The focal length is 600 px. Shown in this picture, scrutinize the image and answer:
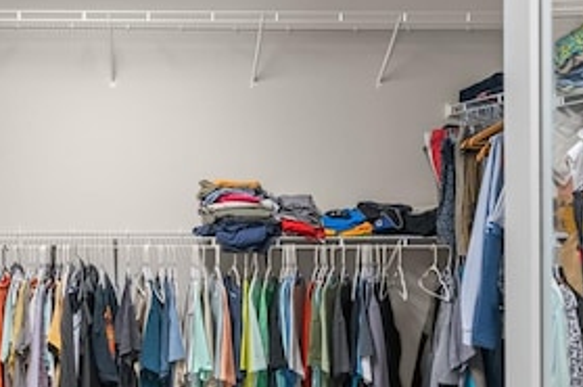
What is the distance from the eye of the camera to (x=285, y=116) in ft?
11.1

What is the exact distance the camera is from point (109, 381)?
8.70ft

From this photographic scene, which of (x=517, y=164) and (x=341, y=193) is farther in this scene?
(x=341, y=193)

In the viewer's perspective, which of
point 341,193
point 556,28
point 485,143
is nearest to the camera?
point 556,28

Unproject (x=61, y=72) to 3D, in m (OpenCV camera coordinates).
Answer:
(-1.24, -0.66, 3.05)

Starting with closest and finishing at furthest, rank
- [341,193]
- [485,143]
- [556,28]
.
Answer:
[556,28] → [485,143] → [341,193]

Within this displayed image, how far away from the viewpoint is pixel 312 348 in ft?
9.63

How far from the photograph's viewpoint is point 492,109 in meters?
3.17

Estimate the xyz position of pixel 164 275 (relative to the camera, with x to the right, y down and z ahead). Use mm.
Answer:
(-613, 388, 2824)

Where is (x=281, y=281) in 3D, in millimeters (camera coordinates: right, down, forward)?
(-72, 416, 2966)

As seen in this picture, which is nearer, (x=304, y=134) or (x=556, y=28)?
(x=556, y=28)

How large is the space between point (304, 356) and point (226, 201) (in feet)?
2.65

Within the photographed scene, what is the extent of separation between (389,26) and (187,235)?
1543 mm

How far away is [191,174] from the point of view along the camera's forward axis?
128 inches

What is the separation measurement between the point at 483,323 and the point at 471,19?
5.10 ft

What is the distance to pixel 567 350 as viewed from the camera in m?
0.66

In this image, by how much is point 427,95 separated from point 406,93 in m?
0.11

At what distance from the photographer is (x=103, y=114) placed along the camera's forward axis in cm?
312

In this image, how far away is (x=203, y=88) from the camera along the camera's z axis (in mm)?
3257

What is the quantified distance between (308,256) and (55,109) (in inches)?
62.0

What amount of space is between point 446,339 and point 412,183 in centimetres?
94

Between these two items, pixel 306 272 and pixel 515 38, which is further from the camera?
pixel 306 272

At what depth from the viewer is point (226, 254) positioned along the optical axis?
3183 mm
